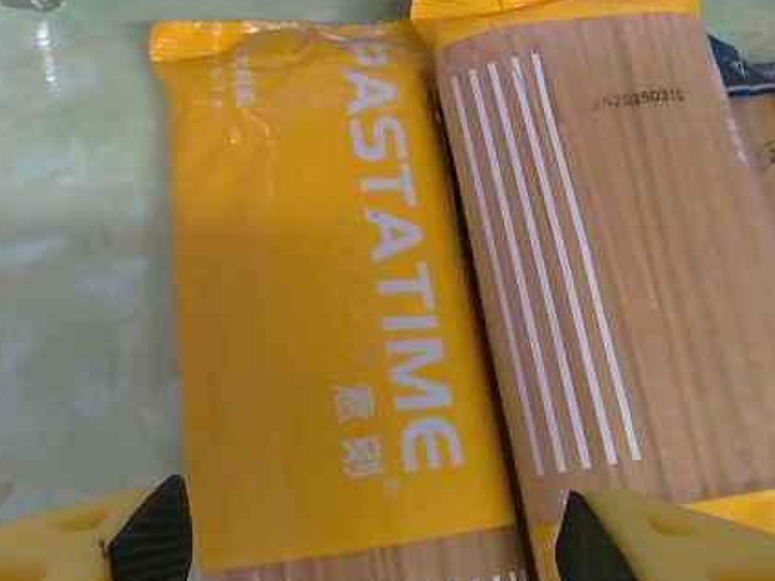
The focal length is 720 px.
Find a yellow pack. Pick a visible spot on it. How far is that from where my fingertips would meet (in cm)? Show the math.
Where the fingertips would meet: at (376, 479), depth: about 9.5 cm
Yellow pack: at (341, 433), depth: about 17.3 cm
Forward = object depth - fingertip depth = 17.3 - 9.5 = 7.8 cm
Right of the fingertips: about -0.7 cm
Down from the fingertips: about 1.3 cm
Distance = sqrt(forward^2 + right^2 + down^2) = sqrt(7.8^2 + (-0.7)^2 + 1.3^2) = 7.9 cm
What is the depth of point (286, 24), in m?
0.22
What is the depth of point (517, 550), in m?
0.17
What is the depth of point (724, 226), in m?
0.18
